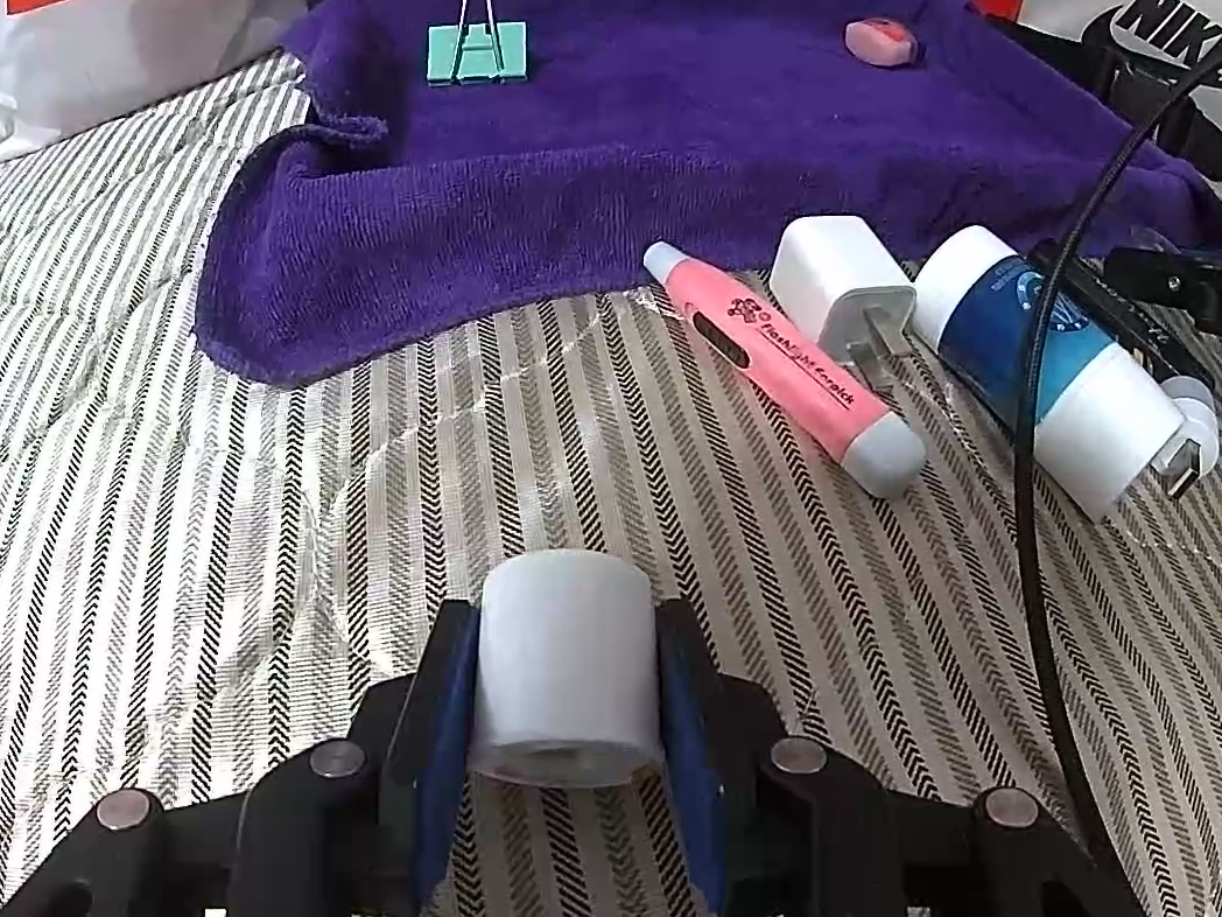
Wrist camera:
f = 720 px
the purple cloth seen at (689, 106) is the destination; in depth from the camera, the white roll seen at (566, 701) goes farther
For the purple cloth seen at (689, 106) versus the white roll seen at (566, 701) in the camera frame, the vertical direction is up.
